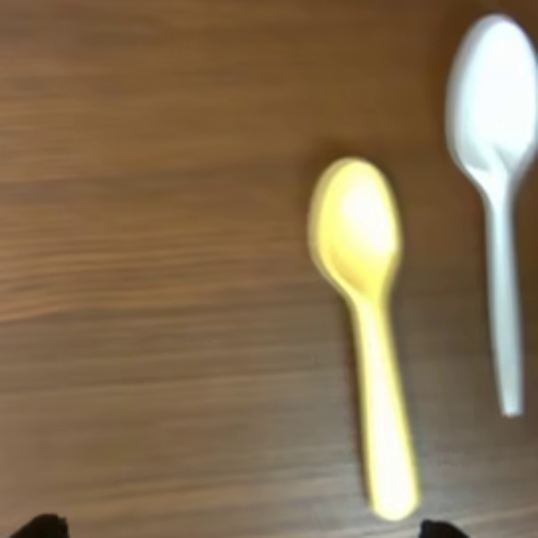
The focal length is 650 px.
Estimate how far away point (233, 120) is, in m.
0.243
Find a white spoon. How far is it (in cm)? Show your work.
Location: (497, 76)
Edges: (496, 14), (496, 362)
Apparent size = 362 - 14 = 348 px
True size: about 14.3 cm
Depth = focal length * true size / apparent size = 650 * 14.3 / 348 = 26.7 cm
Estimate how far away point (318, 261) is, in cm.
26.1
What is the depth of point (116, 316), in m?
0.251
